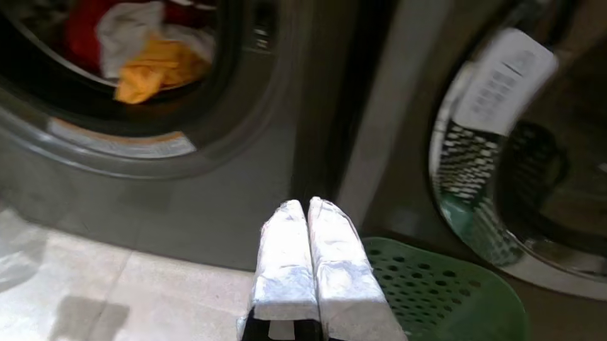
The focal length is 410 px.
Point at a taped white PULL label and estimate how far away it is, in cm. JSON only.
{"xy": [515, 63], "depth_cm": 34.0}
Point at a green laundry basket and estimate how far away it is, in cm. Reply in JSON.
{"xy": [454, 303], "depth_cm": 66.6}
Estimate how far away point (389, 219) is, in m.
0.582
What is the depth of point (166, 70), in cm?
64.9
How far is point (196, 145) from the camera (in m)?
0.611
